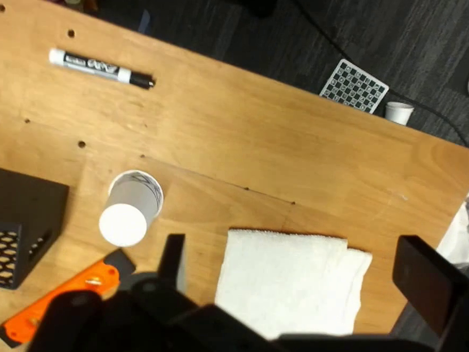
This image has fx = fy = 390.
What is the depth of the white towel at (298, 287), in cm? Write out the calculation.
Physical span ~ 20.8 cm
Edges: (220, 274), (359, 297)
Span in the image = sqrt((359 - 220)**2 + (297 - 274)**2) = 141 px
Distance = focal length * physical span / span in the image = 390 * 20.8 / 141 = 57.5 cm
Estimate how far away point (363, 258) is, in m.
0.559
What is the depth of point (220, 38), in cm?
132.7
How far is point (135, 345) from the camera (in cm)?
11.4
